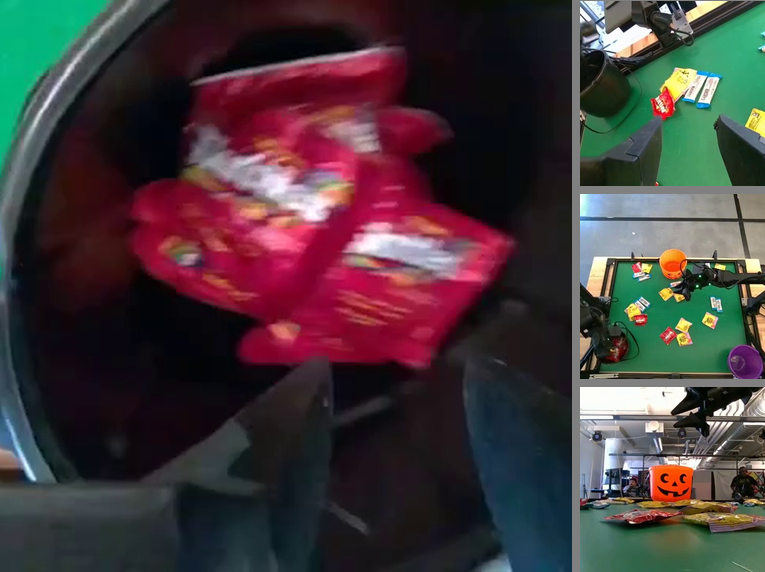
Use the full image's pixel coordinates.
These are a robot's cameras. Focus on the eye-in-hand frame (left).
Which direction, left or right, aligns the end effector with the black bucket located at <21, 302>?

left

